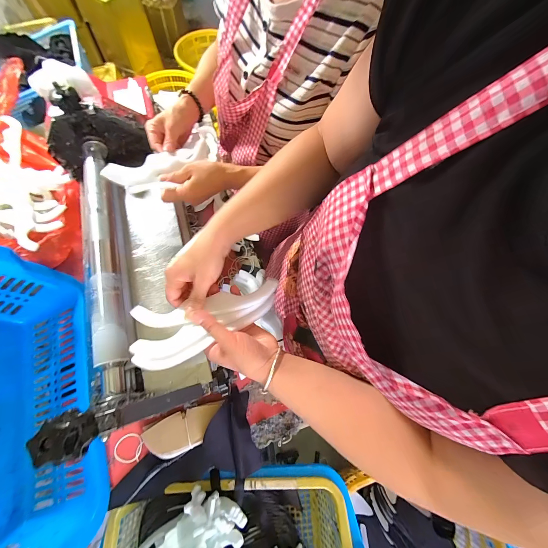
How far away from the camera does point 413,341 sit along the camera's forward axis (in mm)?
188

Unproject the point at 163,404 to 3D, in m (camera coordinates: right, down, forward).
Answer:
(-0.141, 0.167, 0.314)

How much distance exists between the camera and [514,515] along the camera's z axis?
19.2 centimetres

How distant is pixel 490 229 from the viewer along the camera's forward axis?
148 mm

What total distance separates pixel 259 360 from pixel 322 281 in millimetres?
127

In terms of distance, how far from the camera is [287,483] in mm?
536

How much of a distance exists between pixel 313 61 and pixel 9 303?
74.6 centimetres

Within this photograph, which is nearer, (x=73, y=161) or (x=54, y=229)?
(x=73, y=161)

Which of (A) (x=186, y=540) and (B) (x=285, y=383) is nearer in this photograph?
(B) (x=285, y=383)

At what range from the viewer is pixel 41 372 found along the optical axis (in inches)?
21.41

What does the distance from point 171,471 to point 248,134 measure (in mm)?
661

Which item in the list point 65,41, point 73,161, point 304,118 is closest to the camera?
point 304,118

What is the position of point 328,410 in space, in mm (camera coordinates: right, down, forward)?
(63, 157, 287)

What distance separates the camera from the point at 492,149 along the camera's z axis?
0.132m

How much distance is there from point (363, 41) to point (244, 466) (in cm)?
71.2

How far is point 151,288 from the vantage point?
0.414 metres

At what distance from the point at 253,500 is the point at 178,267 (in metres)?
0.589

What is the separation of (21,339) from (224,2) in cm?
80.6

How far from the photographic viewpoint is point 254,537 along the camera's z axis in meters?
0.567

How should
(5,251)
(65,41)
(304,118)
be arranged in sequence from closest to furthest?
1. (304,118)
2. (5,251)
3. (65,41)

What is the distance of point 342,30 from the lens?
0.302m

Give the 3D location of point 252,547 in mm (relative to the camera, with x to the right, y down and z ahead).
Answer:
(-49, 615, 565)

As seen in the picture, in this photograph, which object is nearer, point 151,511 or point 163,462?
point 163,462
